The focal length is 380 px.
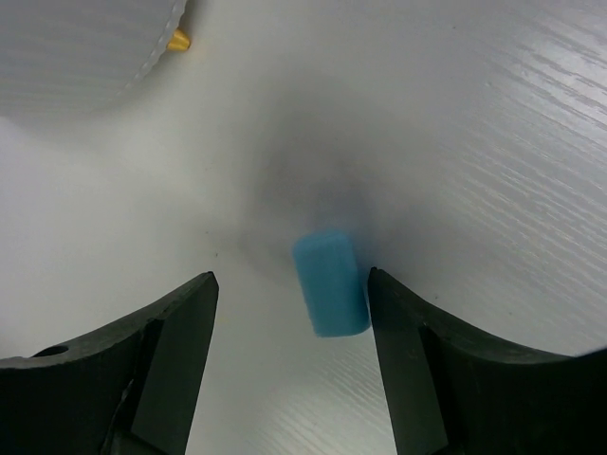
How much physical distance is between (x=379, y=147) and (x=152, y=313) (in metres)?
0.093

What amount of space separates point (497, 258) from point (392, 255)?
0.120 feet

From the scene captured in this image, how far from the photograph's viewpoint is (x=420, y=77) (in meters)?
0.126

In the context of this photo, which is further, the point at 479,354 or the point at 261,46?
the point at 261,46

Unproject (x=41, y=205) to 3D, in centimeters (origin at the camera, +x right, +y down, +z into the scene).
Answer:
(-15.3, -1.4, 21.5)

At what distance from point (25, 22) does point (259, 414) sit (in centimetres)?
18.3

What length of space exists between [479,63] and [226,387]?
7.22 inches

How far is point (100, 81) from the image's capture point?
134mm

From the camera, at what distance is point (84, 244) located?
0.209 meters

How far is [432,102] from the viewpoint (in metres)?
0.126

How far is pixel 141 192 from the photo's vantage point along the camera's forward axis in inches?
7.25

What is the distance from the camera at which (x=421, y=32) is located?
0.122 metres

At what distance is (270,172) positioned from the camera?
0.155 metres

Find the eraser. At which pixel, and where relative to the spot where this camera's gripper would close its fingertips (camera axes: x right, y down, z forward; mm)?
(330, 284), offset (15, 1, -7)

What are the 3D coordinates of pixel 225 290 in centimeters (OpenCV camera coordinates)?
(-3.8, 2.9, 17.9)

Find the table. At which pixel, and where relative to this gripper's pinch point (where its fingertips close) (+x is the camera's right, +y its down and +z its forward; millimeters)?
(493, 142), offset (67, -48, -27)

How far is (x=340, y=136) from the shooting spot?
141mm

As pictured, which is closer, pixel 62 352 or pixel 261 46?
pixel 62 352

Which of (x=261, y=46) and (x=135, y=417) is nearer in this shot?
(x=135, y=417)
